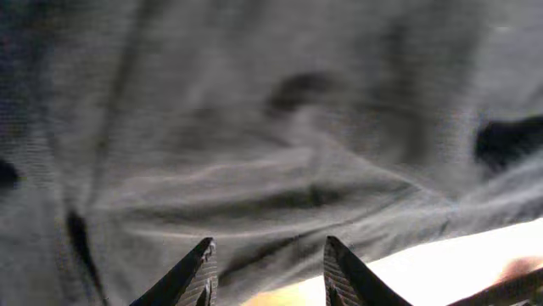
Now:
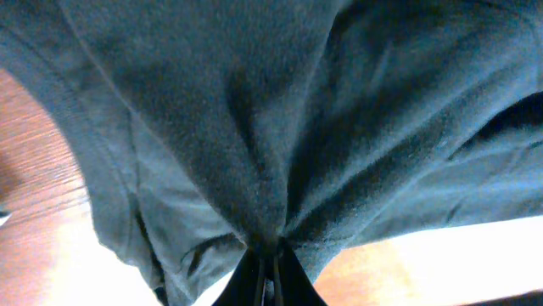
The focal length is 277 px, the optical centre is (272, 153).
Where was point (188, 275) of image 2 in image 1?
out of view
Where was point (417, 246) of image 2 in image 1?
[419, 280]
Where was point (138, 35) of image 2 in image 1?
[344, 129]
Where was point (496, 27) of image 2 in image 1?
out of view
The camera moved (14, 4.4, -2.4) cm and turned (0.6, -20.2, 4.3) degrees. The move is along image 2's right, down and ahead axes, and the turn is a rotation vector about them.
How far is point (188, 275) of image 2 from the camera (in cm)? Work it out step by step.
Same point in image 1: out of view, so can't triangulate
Estimated depth: about 22.1 cm
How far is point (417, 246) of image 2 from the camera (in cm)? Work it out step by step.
Same point in image 1: (419, 280)
Lens distortion: small
Corrected for the turn = (419, 280) rotated by (-0.6, 20.2, -4.3) degrees = (597, 307)
Shift in x = 597 - 417 = 180 px
Pixels from centre = 597 - 272 = 325 px
Depth = (focal length * move right - pixels from centre * move ahead) / shift = (277 * 14 - 325 * (-2.4)) / 180 = (3878 - (-780)) / 180 = 4658 / 180 = 25.9 cm
